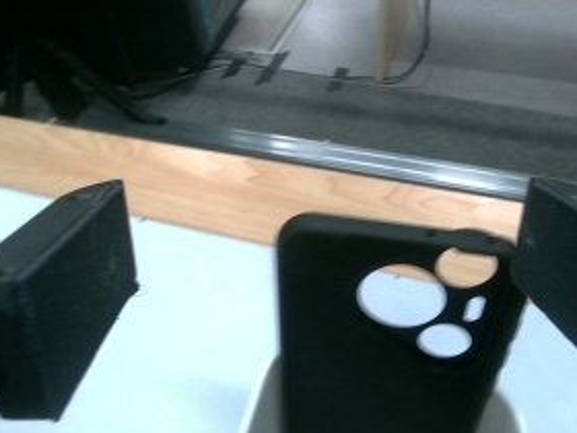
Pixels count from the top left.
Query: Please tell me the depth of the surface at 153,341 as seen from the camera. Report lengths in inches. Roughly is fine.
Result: 12 in
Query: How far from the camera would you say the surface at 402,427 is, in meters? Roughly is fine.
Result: 0.18 m
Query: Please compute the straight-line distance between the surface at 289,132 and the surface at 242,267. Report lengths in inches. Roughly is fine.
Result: 44 in
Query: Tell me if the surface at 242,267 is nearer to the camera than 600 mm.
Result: Yes
